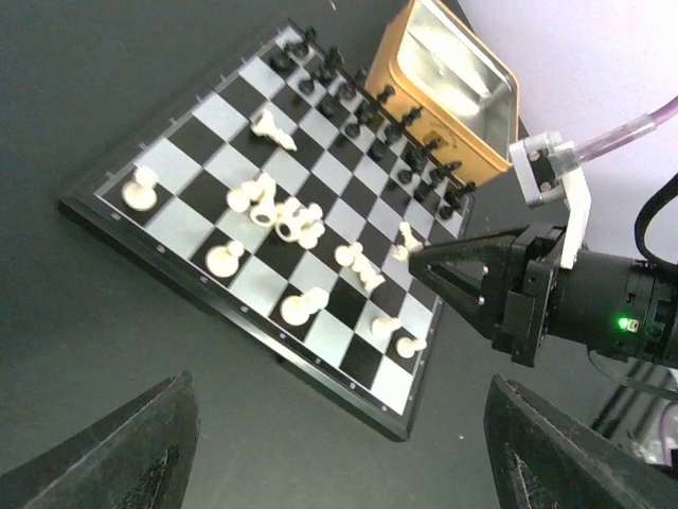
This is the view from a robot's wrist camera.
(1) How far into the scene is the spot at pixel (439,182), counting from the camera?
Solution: 43.5 cm.
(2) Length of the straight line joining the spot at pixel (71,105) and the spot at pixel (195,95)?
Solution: 8.1 cm.
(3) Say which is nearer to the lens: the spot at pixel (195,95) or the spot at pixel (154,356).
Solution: The spot at pixel (154,356).
